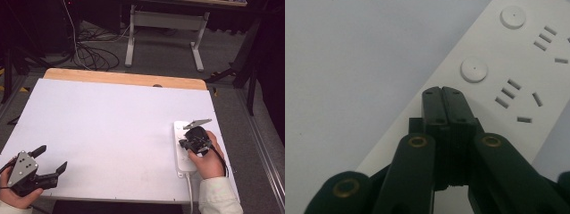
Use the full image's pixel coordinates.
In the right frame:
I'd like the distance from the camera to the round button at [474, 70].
Roughly 118 mm
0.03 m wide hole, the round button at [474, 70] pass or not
Yep
